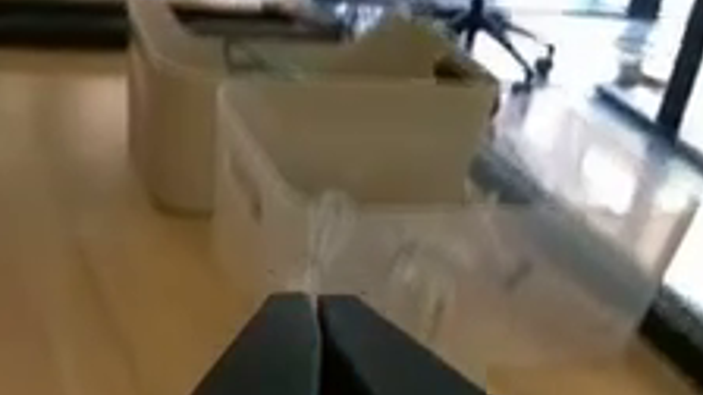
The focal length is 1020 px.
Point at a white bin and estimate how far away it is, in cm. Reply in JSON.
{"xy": [359, 214], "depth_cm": 38.7}
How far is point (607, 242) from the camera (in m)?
0.421
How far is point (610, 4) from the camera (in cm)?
423.0
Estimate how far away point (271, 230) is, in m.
0.416
